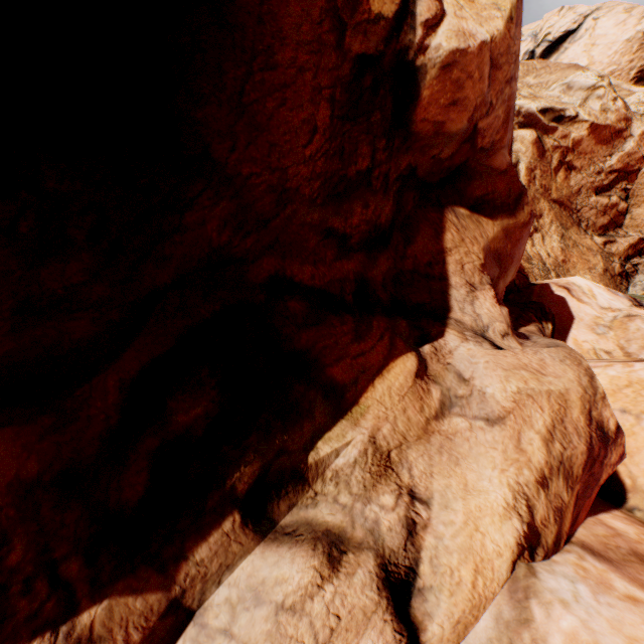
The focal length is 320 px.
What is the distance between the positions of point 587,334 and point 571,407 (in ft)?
27.6

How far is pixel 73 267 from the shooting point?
118 inches

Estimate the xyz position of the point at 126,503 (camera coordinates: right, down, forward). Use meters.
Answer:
(-1.63, 1.51, 2.67)

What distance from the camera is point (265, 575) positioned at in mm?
2748

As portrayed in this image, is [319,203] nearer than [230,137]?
No

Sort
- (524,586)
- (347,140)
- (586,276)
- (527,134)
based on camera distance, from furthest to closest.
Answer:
(586,276)
(527,134)
(347,140)
(524,586)

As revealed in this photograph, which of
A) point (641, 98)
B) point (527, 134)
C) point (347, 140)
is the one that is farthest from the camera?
point (641, 98)

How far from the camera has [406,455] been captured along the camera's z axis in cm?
346

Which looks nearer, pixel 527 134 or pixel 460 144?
pixel 460 144

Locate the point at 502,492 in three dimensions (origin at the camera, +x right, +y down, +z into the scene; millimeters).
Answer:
(1924, 1817, 3430)

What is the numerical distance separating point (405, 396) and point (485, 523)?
1439 mm

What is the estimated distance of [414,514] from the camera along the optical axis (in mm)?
3127

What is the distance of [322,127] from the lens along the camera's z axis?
160 inches

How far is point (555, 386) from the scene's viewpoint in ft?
13.5

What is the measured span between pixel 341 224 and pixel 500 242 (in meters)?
3.35

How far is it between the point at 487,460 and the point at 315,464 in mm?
1995

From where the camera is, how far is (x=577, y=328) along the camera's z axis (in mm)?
10734

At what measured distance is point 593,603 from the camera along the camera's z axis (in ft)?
9.21

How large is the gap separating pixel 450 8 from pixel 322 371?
5.53 m

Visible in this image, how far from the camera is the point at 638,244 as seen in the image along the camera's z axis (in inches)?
683

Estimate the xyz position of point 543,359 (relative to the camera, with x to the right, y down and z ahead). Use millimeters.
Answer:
(2977, 506, 4320)

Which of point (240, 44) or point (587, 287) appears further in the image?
point (587, 287)

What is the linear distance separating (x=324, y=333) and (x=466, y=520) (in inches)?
94.1
